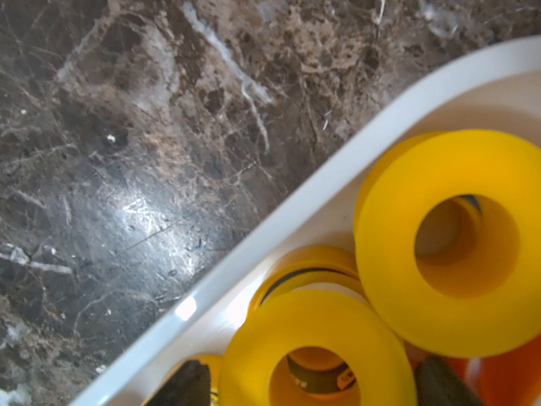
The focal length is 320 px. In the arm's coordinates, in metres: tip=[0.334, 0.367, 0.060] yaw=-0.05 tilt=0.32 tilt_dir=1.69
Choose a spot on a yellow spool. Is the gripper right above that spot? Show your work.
Yellow spool: at (387, 392)
Where the gripper would land: (319, 299)
Gap right in the picture ≈ 0.021 m
Gap up in the picture ≈ -0.001 m
Picture right, in the arm's axes = (cos(yaw), sin(yaw)) = (cos(-0.05), sin(-0.05)) = (0.999, -0.050)
Picture up, in the arm's axes = (-sin(yaw), cos(yaw)) = (0.050, 0.999)
Move = gap right · picture right + gap up · picture up = 0.021 · (0.999, -0.050) + (-0.001) · (0.050, 0.999) = (0.021, -0.002) m
Target = tip + move = (0.334, 0.367) + (0.021, -0.002) = (0.355, 0.365) m
Distance to move = √(0.021² + (-0.002)²) = 0.021 m
Lined up (within 0.02 m)? 0.021 ≥ 0.02, so no
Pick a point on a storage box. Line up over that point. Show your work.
Storage box: at (301, 198)
Where the gripper would land: (319, 299)
Gap right in the picture ≈ -0.003 m
Gap up in the picture ≈ 0.054 m
Picture right, in the arm's axes = (cos(yaw), sin(yaw)) = (cos(-0.05), sin(-0.05)) = (0.999, -0.050)
Picture up, in the arm's axes = (-sin(yaw), cos(yaw)) = (0.050, 0.999)
Move = gap right · picture right + gap up · picture up = -0.003 · (0.999, -0.050) + 0.054 · (0.050, 0.999) = (0.000, 0.054) m
Target = tip + move = (0.334, 0.367) + (0.000, 0.054) = (0.334, 0.421) m
Distance to move = √(0.000² + 0.054²) = 0.054 m
Already lined up (within 0.02 m)? 0.054 ≥ 0.02, so no
